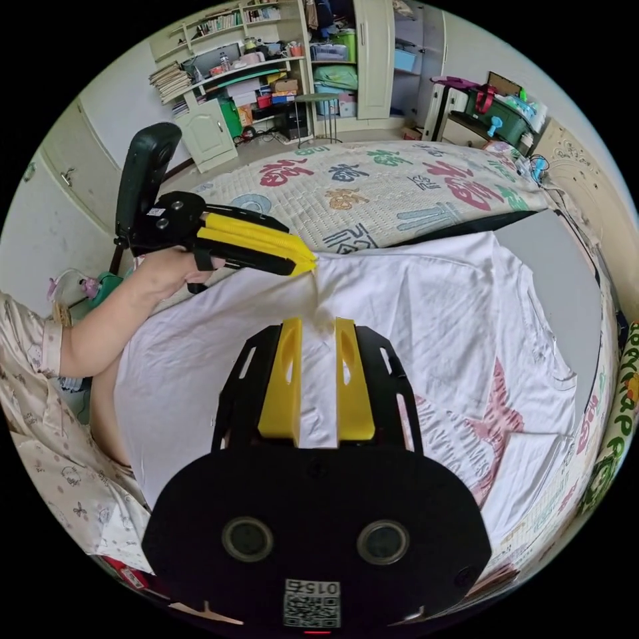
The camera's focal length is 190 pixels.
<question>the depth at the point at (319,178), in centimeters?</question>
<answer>Its depth is about 34.5 cm.</answer>
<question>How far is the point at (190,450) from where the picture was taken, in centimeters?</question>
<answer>Approximately 16.2 cm.</answer>
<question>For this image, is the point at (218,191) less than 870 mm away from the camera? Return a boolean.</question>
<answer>true</answer>
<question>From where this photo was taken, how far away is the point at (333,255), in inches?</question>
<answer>Close to 9.1 in.</answer>
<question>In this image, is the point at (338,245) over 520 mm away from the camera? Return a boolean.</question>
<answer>false</answer>
